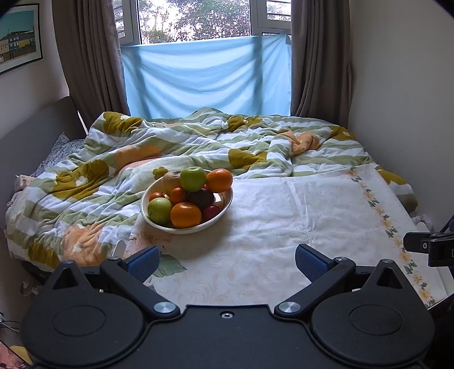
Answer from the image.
**Question:** is the green apple located at (193, 177) thinner than 80 millimetres across
**Answer:** Yes.

**Question:** Camera-to-green apple located at (193, 177) range? Roughly is fine. Don't use digits.
**Answer:** Three hundred ninety-four millimetres.

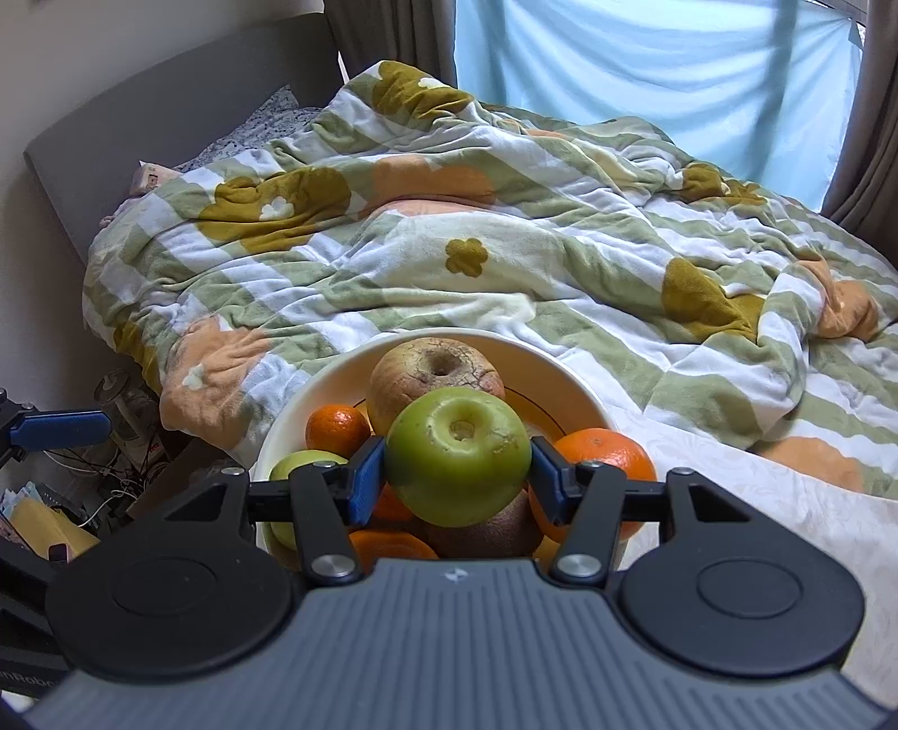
**Question:** Camera-to-large orange located at (603, 445) range? Roughly is fine. Don't use digits.
**Answer:** One hundred sixty-one millimetres.

